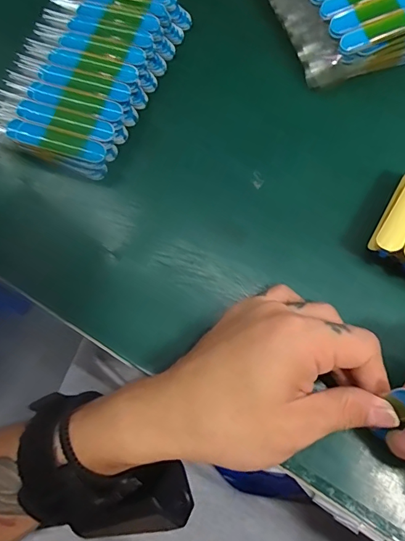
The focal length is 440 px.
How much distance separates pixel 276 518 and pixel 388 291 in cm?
29.1

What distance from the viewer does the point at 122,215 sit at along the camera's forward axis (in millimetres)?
292

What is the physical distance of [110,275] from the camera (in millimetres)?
287

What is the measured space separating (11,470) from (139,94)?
9.47 inches

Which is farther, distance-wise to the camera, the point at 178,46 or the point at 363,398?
the point at 178,46

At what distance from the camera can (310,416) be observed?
0.206 m

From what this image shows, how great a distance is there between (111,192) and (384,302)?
190mm

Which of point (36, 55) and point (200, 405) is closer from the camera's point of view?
point (200, 405)

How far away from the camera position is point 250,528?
43.4 cm

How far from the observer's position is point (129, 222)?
291mm

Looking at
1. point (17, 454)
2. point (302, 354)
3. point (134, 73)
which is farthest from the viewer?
point (134, 73)

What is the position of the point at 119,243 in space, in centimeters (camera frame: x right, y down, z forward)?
(-5.4, -1.9, 28.8)

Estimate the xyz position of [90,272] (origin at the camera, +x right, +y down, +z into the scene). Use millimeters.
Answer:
(-73, 0, 293)

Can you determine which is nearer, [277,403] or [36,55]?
[277,403]

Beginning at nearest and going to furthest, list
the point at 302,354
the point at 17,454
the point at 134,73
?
the point at 302,354, the point at 17,454, the point at 134,73

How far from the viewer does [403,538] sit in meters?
0.235

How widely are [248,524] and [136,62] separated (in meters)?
0.419

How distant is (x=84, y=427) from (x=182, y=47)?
270mm

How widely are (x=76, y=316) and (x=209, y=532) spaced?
274 millimetres

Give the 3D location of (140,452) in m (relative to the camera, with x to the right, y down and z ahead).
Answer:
(-0.027, 0.082, 0.208)

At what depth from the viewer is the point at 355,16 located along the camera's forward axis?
0.277m

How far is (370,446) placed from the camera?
24.5cm

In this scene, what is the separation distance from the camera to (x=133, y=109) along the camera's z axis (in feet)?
0.998
